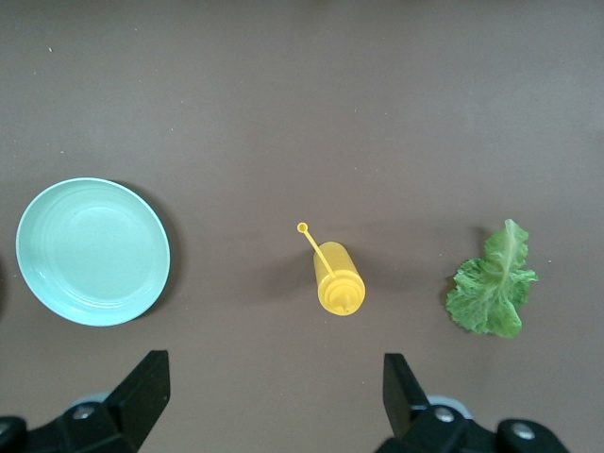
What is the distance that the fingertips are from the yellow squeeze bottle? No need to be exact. 20 centimetres from the fingertips.
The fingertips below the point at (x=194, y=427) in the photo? No.
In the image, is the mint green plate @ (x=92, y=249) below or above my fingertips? In the image, the mint green plate @ (x=92, y=249) is above the fingertips.
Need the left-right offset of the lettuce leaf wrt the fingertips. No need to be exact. Maybe 27 centimetres to the right.
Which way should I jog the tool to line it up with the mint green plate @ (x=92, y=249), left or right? Confirmed: left.
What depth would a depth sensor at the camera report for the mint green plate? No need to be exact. 49 centimetres or so.
